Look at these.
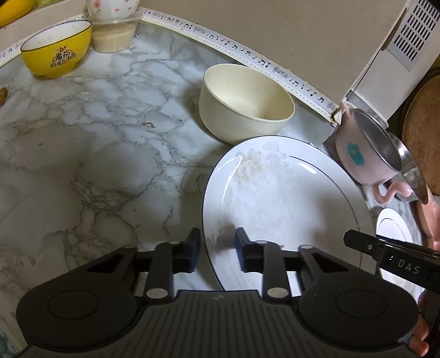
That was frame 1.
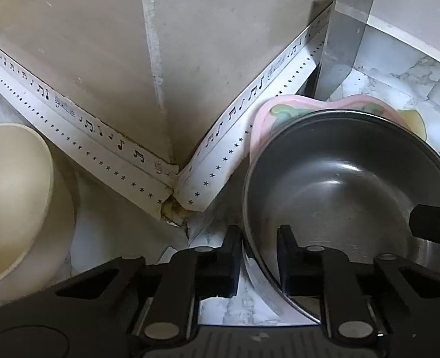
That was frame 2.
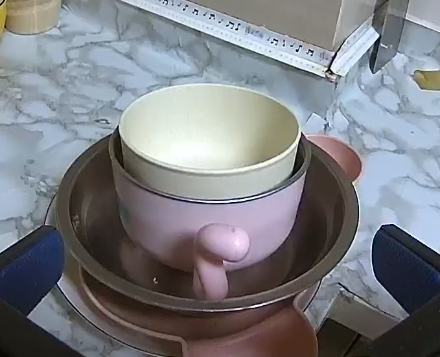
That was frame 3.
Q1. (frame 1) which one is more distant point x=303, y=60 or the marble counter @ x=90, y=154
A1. Point x=303, y=60

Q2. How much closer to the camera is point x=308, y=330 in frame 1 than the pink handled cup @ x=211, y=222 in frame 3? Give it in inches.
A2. 8.7 in

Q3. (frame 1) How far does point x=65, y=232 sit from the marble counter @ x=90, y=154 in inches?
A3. 3.4 in

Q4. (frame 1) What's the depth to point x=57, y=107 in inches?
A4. 8.0 in

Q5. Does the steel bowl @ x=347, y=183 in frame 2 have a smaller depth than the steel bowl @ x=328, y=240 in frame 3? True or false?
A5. True

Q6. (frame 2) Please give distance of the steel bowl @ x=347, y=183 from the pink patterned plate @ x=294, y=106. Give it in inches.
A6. 2.3 in

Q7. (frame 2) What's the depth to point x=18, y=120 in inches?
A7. 9.8 in

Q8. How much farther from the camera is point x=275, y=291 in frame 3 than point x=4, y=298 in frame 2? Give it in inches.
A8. 3.9 in

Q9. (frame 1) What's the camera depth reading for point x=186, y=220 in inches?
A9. 7.1 in

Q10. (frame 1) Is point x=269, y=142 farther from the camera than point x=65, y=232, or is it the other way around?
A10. Point x=269, y=142

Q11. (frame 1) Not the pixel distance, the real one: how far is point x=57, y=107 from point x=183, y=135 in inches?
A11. 7.3 in

